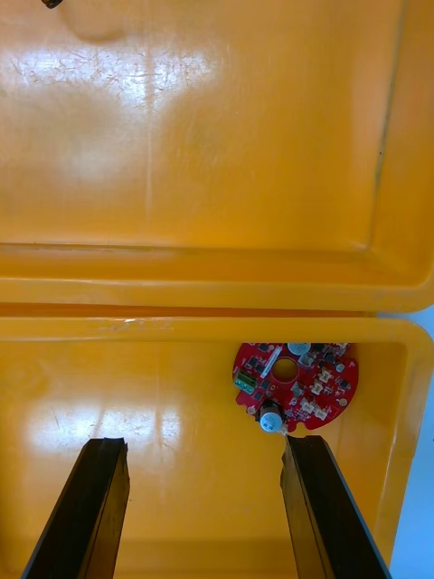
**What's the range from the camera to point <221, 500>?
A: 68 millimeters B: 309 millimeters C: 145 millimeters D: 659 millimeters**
B: 309 millimeters

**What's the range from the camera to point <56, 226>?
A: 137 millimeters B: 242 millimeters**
B: 242 millimeters

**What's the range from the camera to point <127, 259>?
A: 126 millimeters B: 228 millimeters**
B: 228 millimeters

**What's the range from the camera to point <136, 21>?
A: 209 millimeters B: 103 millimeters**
A: 209 millimeters

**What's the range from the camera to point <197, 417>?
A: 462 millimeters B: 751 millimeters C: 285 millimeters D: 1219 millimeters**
C: 285 millimeters

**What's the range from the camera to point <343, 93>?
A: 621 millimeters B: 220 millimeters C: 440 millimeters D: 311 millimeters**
B: 220 millimeters

